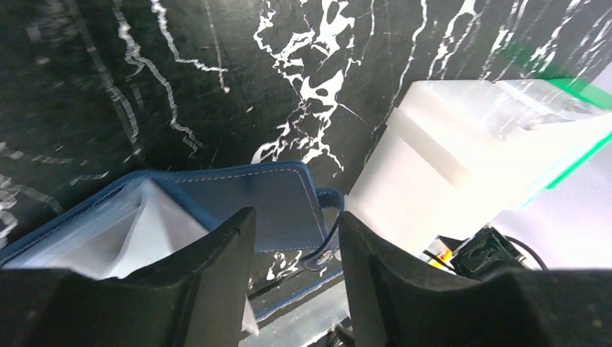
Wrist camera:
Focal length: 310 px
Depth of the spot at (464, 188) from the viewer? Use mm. 182 mm
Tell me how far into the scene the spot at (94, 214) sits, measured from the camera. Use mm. 137 mm
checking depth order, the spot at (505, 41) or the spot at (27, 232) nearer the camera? the spot at (27, 232)
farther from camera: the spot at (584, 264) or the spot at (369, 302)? the spot at (584, 264)
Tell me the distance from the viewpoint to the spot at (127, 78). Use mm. 112 mm
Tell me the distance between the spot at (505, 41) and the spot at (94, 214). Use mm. 294 mm
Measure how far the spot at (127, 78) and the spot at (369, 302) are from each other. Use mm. 111 mm
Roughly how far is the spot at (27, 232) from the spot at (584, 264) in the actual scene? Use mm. 852 mm
